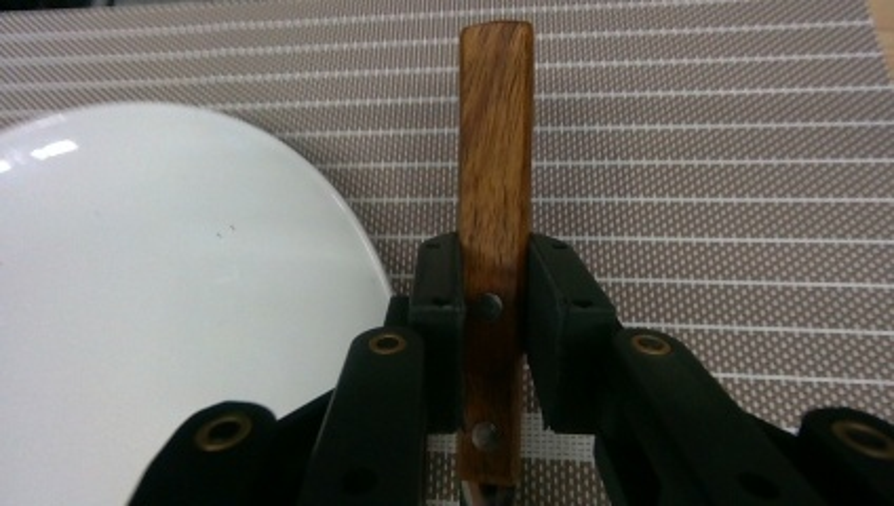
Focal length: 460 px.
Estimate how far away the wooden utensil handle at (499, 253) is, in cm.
8.8
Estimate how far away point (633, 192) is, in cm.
13.9
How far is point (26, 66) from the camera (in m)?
0.185
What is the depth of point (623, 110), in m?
0.148
